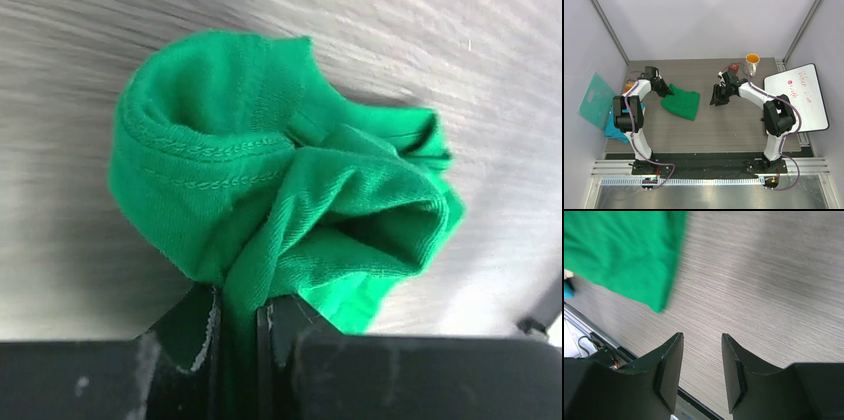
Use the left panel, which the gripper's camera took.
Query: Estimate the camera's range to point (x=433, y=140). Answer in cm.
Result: 24.8
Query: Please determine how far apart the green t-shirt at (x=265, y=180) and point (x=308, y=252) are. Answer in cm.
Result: 2.1
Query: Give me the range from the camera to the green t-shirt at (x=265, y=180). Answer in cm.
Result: 11.2
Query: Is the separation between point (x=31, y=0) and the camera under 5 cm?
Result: No.
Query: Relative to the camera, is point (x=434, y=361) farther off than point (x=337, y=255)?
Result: No.
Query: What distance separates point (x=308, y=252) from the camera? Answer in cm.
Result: 11.4
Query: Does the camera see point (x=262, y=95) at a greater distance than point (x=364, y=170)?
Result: Yes.
